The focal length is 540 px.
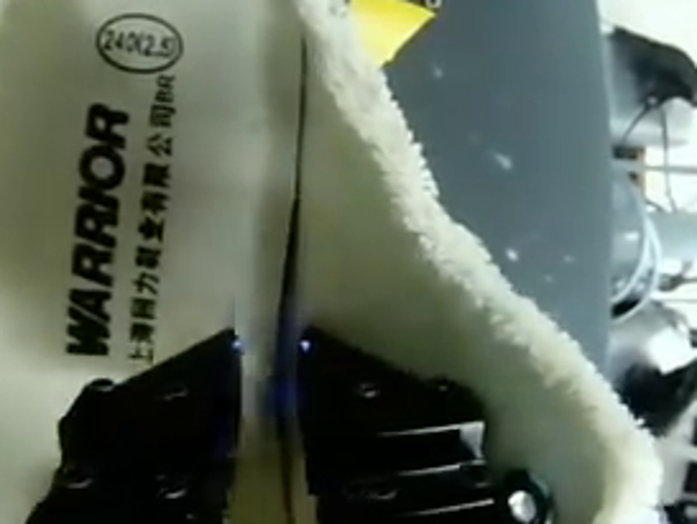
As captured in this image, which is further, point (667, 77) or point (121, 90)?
point (667, 77)

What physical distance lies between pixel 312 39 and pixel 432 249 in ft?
0.15

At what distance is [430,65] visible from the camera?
164 millimetres

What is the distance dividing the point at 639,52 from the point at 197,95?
0.93m

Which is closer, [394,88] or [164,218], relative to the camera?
[164,218]

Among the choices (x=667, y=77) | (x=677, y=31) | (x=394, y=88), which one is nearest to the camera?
(x=394, y=88)

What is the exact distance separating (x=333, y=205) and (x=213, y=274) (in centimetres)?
2.8

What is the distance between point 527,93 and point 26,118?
6.61 inches

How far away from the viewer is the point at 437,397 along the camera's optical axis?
0.09 m

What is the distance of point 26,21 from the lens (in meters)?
0.08

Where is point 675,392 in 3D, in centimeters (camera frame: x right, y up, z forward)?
(62.8, -28.1, 88.5)

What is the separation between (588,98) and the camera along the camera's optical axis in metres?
0.21

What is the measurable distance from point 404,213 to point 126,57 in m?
0.06

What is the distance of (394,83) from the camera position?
157 millimetres

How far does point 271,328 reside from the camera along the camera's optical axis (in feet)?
0.37

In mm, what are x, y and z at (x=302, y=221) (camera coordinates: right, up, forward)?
(-9, 8, 109)

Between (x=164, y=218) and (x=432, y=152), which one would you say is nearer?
(x=164, y=218)

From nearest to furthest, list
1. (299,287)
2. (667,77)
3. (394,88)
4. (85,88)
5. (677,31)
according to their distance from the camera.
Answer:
1. (85,88)
2. (299,287)
3. (394,88)
4. (667,77)
5. (677,31)

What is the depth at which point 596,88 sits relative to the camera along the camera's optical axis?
0.21m

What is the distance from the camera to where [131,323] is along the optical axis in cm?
10.3

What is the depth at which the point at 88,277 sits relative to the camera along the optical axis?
0.10 metres

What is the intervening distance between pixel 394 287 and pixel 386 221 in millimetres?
12

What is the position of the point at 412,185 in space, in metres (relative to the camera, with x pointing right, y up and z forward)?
(0.011, 0.013, 0.094)
